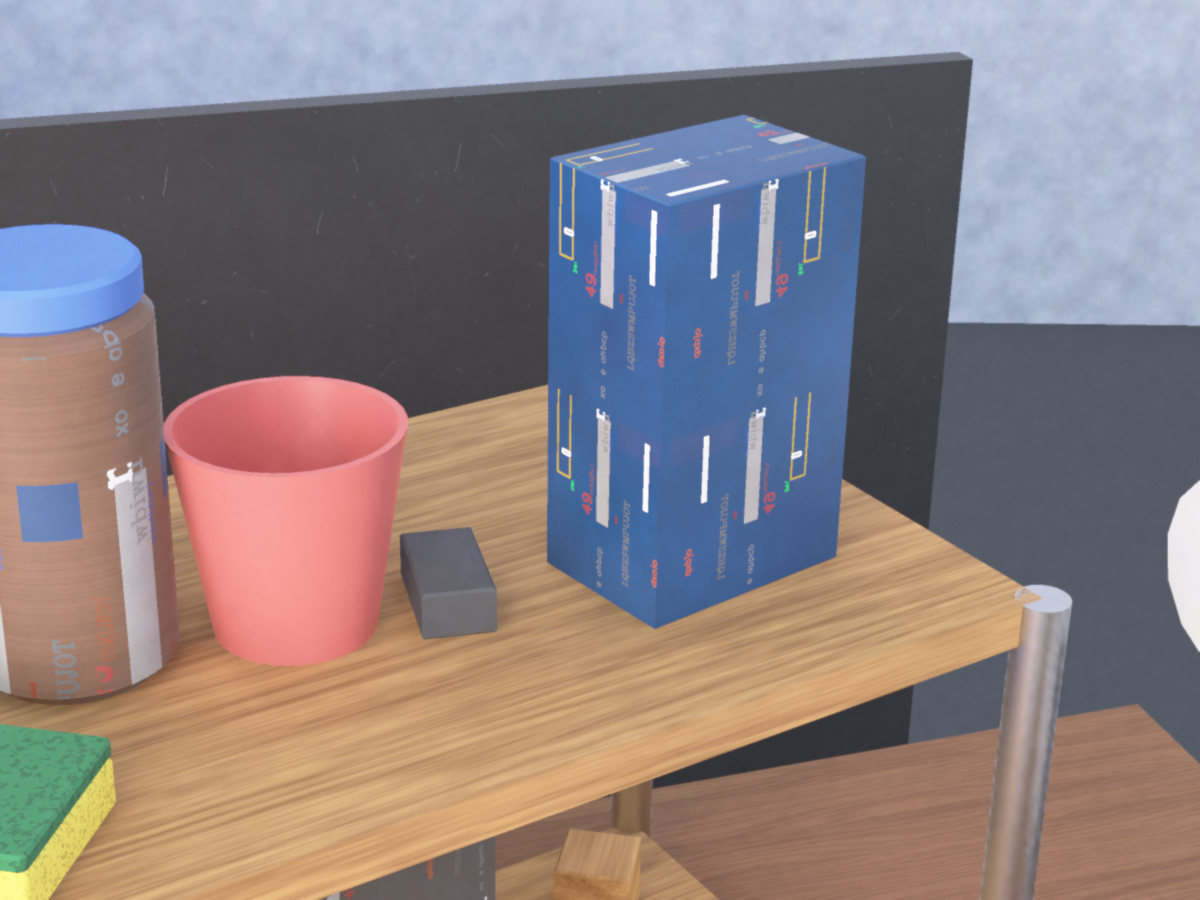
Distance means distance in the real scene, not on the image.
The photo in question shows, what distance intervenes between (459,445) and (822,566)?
0.580 feet

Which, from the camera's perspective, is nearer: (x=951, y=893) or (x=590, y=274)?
(x=590, y=274)

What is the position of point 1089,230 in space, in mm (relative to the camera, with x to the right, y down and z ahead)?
(882, -396, 3787)

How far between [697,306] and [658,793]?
49.1 centimetres

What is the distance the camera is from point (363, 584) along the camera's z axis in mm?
722

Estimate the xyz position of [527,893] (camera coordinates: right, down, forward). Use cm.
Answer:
(-3.6, 21.7, 102.9)

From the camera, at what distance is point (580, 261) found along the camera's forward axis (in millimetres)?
729

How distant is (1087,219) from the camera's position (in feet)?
12.394

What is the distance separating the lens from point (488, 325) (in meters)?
1.321

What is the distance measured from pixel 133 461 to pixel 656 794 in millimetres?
531

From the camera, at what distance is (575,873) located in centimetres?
98.6

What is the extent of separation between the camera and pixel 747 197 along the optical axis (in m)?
0.705

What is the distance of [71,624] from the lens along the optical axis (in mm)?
681

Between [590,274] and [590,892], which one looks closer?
[590,274]

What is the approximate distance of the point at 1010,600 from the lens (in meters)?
0.776

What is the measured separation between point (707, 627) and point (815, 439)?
0.264 ft

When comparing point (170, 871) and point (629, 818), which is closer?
point (170, 871)
